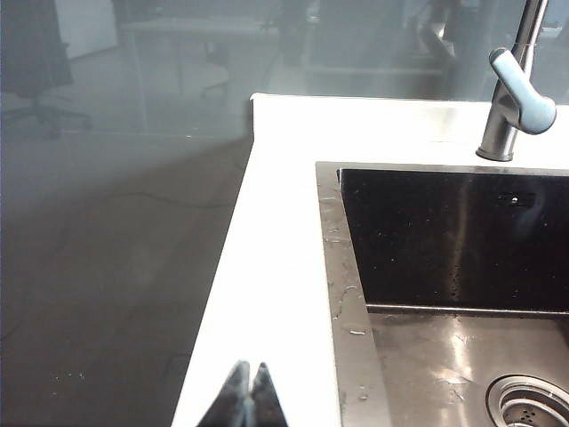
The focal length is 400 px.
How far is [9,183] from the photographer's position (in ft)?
2.132

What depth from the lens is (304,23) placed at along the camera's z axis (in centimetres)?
55.1

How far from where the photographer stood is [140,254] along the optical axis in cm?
71.8

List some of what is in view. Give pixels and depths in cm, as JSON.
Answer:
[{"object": "pale stone counter", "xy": [267, 266], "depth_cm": 30.7}, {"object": "sink", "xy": [444, 241], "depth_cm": 52.4}]

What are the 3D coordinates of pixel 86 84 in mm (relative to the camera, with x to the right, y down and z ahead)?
(-294, -187, 580)

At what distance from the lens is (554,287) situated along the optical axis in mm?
558

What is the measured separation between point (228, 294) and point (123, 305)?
0.582 metres

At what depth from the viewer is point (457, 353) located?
1.664 ft

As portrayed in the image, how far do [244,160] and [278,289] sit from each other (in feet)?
1.274

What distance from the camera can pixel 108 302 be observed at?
30.19 inches

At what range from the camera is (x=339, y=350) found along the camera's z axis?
0.231 metres

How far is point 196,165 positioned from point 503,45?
0.482 m

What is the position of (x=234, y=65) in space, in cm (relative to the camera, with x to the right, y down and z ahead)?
(-8.2, -21.1, 57.3)

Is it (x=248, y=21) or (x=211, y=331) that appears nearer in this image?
(x=211, y=331)

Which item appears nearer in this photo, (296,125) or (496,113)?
(496,113)

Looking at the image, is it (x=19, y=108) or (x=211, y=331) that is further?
(x=19, y=108)

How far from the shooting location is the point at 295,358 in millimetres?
225

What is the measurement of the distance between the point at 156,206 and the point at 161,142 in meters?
0.113
